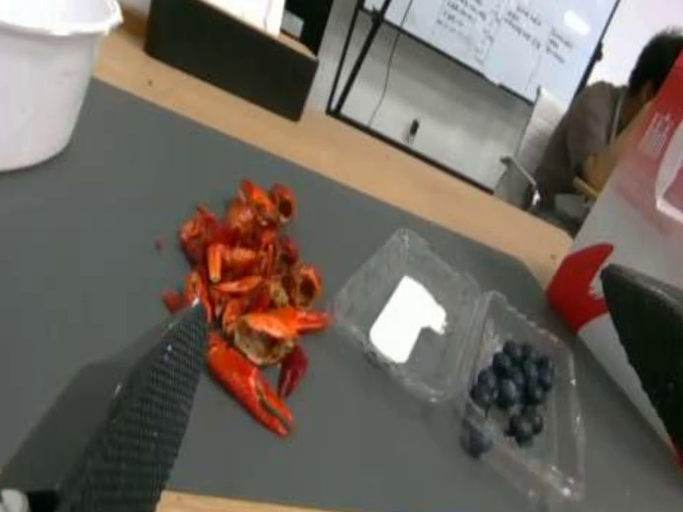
<question>In this image, which is closer: the spot at pixel <359, 220> or the spot at pixel <557, 140>?</question>
<answer>The spot at pixel <359, 220>, I think.</answer>
<question>is the spot at pixel <81, 206> behind the spot at pixel <19, 291> depth-wise</question>
<answer>Yes</answer>
<question>Depth reading at the spot at pixel <12, 13>?</question>
<answer>I'd estimate 42.1 cm.</answer>
<question>Say whether the spot at pixel <421, 435> sits closer to the lens than the spot at pixel <82, 481> does.</question>
<answer>No</answer>
<question>The spot at pixel <359, 220> is how far from the spot at pixel <421, 435>?</question>
<answer>They're about 26.4 cm apart.</answer>
